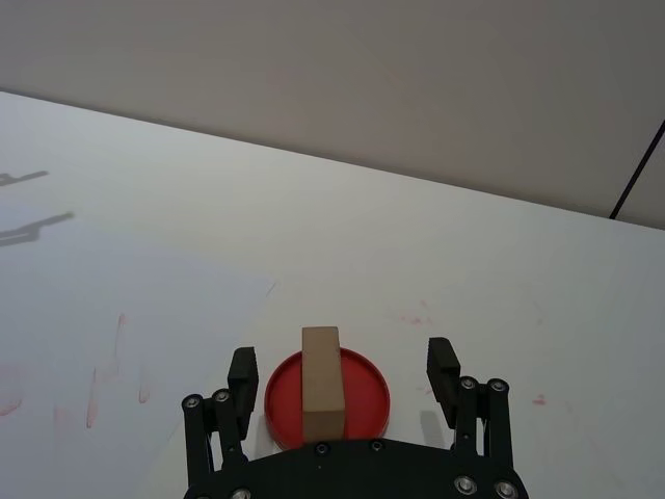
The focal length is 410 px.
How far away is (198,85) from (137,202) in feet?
0.56

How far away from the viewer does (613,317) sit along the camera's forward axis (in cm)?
28.2

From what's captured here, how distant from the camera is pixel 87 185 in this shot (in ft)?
1.22

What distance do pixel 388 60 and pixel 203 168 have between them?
204 millimetres

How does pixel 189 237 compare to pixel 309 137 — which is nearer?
pixel 189 237

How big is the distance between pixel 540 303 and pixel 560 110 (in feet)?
0.60

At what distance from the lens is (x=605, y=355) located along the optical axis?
26.1cm

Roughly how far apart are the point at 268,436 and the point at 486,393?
4.69 inches

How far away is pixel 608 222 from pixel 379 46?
261 millimetres

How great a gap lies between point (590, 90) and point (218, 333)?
355 mm

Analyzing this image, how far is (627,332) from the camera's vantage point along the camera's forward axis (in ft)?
0.90

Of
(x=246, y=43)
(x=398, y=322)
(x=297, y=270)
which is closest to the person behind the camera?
(x=398, y=322)

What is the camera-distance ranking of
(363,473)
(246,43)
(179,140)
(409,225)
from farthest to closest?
(179,140), (246,43), (409,225), (363,473)

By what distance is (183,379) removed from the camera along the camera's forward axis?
0.784 feet

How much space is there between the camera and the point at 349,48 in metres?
0.38

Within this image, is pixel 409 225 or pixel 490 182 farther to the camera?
pixel 490 182

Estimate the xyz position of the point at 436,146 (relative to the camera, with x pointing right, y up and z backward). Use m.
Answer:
(0.101, 0.102, -0.404)

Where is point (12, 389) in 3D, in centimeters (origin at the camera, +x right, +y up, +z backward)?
(-18.2, -7.9, -22.9)

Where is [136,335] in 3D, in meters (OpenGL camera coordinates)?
(-0.126, -0.054, -0.258)

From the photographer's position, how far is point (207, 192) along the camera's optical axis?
370 millimetres

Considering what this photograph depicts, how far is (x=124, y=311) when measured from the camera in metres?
0.27

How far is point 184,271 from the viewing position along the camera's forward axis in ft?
0.97

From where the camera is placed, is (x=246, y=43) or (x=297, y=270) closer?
(x=297, y=270)
